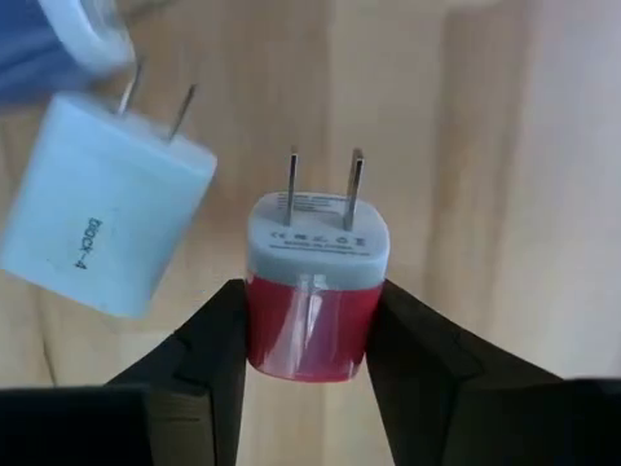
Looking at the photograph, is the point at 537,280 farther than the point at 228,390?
Yes

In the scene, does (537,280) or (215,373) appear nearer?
(215,373)

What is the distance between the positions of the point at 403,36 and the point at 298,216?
2.54 inches

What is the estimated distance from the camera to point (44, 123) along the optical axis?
0.275 ft

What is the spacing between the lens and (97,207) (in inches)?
3.64

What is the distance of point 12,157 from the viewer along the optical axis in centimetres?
11.2

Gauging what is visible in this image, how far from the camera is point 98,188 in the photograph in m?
0.09

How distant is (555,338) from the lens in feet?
0.54

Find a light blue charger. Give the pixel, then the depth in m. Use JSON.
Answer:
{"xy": [100, 214], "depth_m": 0.093}

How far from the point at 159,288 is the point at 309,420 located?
0.261 feet

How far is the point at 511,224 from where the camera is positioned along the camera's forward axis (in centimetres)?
14.4

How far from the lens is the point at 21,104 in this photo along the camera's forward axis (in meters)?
0.09

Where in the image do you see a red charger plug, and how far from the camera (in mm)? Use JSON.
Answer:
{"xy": [316, 304], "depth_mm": 83}

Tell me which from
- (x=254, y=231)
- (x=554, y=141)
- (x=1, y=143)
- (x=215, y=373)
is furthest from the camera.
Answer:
(x=554, y=141)

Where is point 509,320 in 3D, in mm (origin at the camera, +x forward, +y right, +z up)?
(159, 72, -32)

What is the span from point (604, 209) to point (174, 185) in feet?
0.45

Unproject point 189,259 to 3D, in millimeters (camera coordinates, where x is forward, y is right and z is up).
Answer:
(132, -39, -8)

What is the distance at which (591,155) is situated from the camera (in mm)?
138
